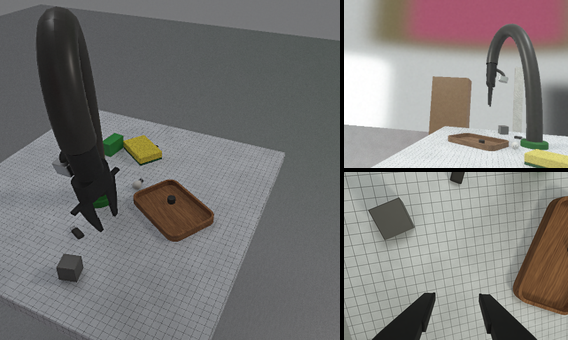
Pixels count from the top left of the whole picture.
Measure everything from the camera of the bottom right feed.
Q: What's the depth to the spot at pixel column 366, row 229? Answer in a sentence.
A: It's about 21.0 cm away.
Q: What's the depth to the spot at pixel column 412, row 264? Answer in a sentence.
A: It's about 23.1 cm away.
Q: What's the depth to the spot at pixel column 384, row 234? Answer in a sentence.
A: It's about 18.1 cm away.
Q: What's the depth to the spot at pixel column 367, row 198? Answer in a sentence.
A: It's about 20.4 cm away.
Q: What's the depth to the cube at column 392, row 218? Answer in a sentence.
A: It's about 18.0 cm away.
